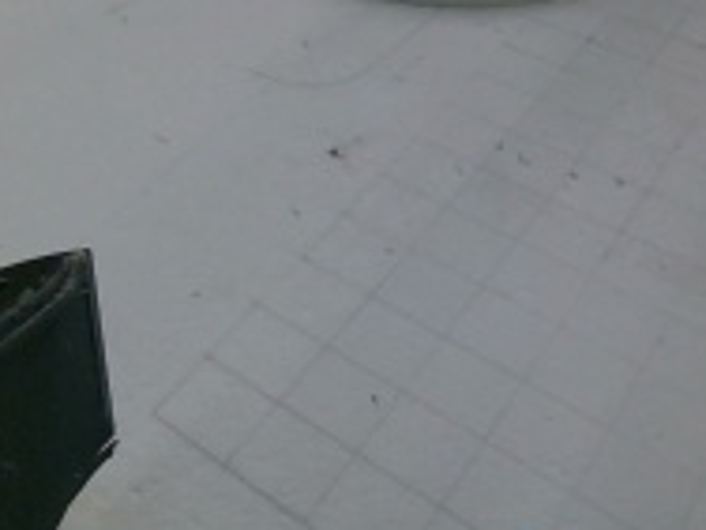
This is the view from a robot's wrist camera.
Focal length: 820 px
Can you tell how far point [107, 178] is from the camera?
25.6 centimeters
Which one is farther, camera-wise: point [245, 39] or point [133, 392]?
Point [245, 39]
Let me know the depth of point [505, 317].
21.5 centimeters
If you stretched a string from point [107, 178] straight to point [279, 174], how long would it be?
5.3 centimeters
